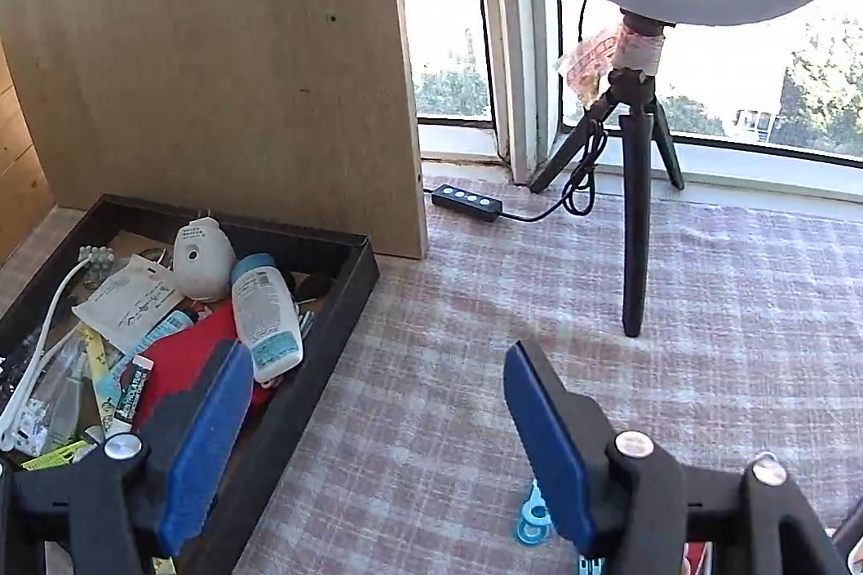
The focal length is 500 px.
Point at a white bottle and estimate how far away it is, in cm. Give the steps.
Location: (259, 292)
Opposite edges: (236, 330), (295, 307)
Apparent span = √((295 − 236)² + (330 − 307)²) = 63 px
Real span ≈ 4.6 cm
Distance from the camera = focal length × real span ÷ apparent span = 500 × 4.6 ÷ 63 = 36.5 cm
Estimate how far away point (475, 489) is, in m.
0.282
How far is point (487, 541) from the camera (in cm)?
25.6
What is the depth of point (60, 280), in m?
0.481
